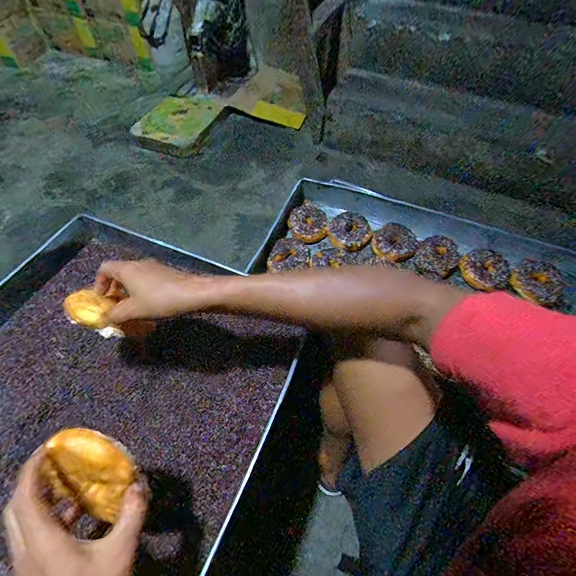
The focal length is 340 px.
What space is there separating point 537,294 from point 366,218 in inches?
16.19

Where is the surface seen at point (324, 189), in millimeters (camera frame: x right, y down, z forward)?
(91, -246, 852)

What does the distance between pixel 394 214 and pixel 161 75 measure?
1.528 meters

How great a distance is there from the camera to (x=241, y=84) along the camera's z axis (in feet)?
5.240

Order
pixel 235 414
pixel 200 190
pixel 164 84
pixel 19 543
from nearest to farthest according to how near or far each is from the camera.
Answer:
1. pixel 19 543
2. pixel 235 414
3. pixel 200 190
4. pixel 164 84

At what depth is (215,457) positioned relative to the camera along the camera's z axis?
44.7 cm

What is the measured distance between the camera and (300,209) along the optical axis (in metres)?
0.835

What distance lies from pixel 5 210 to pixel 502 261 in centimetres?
172.8

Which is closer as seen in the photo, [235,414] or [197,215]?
[235,414]

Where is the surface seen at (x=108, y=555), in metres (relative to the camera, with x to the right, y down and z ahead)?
(-0.142, 0.211, 0.269)

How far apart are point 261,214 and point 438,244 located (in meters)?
0.641

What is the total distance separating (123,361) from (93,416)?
8.1 cm

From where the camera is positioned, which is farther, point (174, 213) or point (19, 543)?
point (174, 213)

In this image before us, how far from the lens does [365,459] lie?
1.631 ft

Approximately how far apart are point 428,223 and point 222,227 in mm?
774

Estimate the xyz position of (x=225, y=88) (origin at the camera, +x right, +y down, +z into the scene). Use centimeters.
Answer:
(-30.0, -95.9, 163.9)

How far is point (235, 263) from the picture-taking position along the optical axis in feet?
4.207

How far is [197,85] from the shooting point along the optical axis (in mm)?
1706

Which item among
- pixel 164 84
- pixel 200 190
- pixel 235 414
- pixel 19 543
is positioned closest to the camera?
pixel 19 543

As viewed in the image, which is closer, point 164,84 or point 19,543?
point 19,543

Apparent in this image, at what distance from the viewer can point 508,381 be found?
34.1 cm

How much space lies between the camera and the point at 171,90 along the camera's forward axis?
1.743 meters

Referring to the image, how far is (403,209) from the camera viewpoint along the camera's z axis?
0.796m
